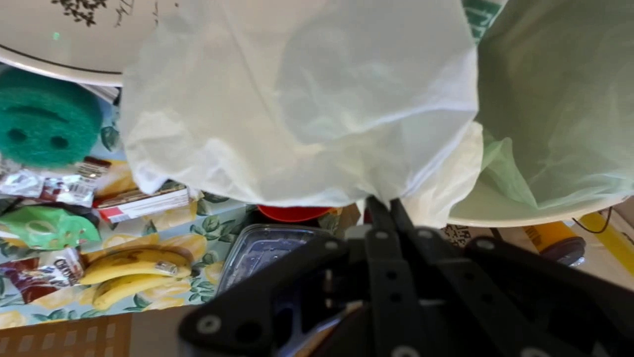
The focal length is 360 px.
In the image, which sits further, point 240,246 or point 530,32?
point 240,246

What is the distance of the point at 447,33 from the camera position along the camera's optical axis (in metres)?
0.131

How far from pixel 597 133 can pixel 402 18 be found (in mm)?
223

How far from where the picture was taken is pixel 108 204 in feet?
1.516

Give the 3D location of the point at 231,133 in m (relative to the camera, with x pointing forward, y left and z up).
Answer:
(0.146, 0.035, 0.018)

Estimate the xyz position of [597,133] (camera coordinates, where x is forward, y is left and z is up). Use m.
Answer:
(0.267, -0.205, 0.033)

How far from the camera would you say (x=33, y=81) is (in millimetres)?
323

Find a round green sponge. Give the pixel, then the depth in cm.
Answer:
(47, 119), 33.6 cm

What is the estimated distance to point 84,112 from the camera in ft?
1.140

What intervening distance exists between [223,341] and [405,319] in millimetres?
41

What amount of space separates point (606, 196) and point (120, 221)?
0.535 m

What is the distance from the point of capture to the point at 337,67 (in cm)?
13.5

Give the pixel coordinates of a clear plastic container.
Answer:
(262, 245)

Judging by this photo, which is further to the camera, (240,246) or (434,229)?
(240,246)

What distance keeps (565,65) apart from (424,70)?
0.225 meters

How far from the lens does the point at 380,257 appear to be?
11.0 centimetres

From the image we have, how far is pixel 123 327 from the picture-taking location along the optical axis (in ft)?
3.544

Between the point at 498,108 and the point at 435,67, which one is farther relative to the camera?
the point at 498,108

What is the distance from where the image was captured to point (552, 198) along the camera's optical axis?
0.953 ft
